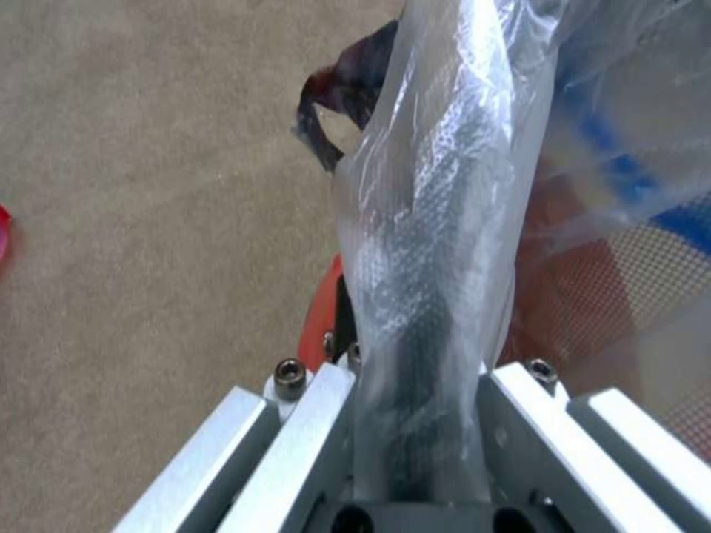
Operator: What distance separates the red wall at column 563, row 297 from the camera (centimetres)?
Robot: 21.0
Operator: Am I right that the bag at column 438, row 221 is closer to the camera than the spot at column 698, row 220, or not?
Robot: Yes.
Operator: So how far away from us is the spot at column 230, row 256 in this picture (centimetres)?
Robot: 53.7
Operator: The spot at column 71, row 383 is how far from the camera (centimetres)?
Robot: 42.7
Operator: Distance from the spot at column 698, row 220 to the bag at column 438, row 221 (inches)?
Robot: 6.1
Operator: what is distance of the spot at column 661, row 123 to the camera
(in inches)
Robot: 5.7
